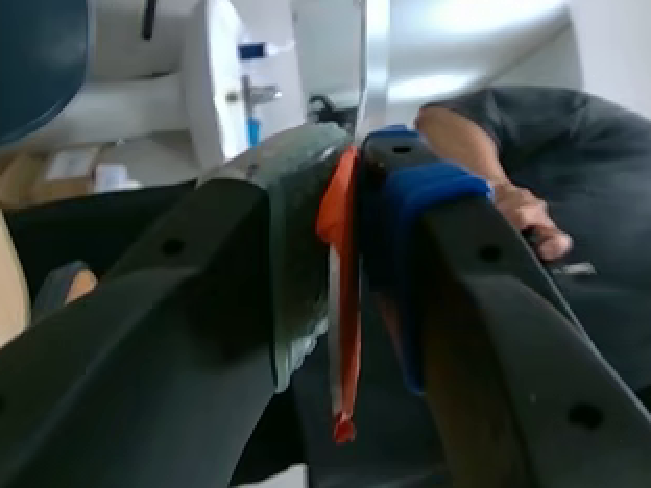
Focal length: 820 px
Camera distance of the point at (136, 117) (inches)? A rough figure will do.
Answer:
93 inches.
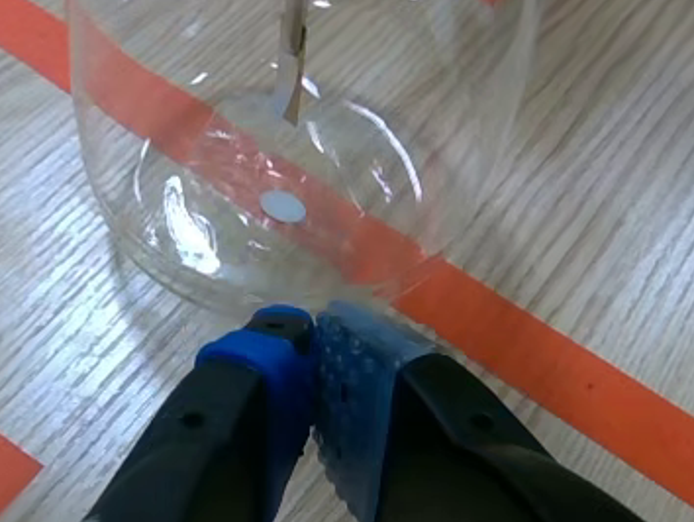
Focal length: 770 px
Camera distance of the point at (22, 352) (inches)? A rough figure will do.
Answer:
7 inches.
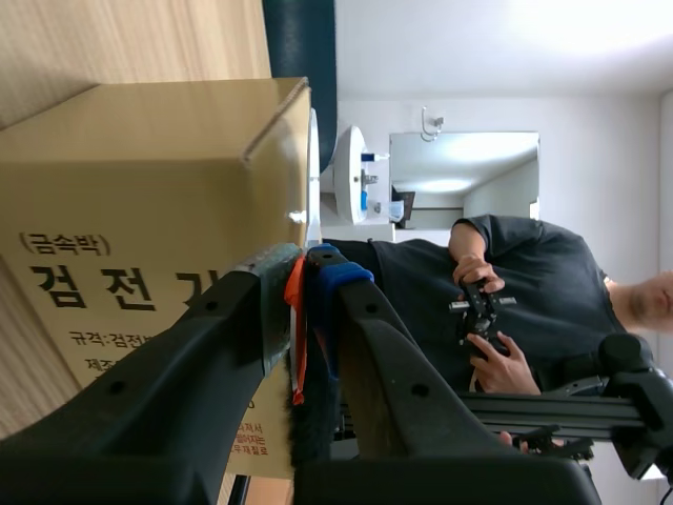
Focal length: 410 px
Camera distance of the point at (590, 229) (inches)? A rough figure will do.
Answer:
95 inches.
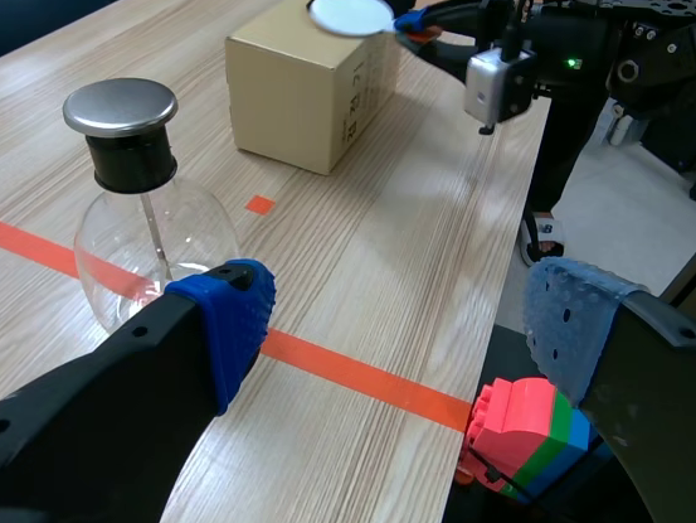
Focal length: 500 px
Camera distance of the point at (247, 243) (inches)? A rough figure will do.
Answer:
15 inches.
